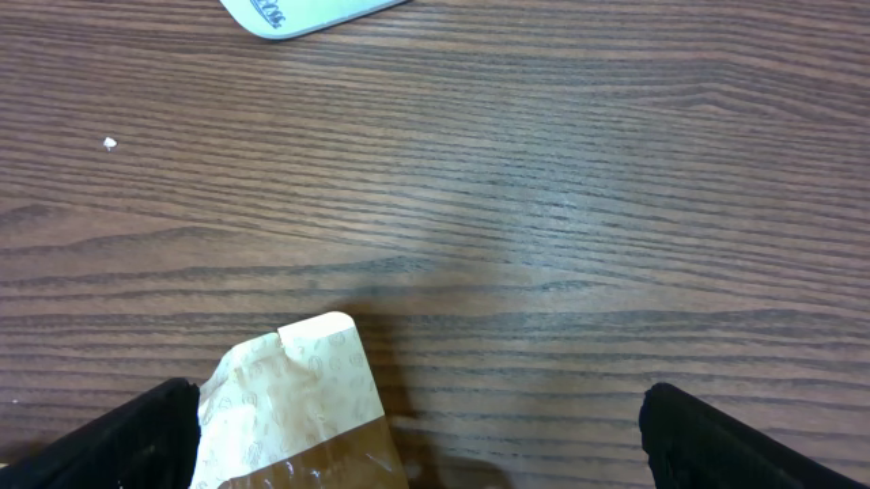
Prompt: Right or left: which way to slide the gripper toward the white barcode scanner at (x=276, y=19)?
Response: left

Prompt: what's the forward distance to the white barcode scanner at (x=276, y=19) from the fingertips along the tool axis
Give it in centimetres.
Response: 14.1 cm

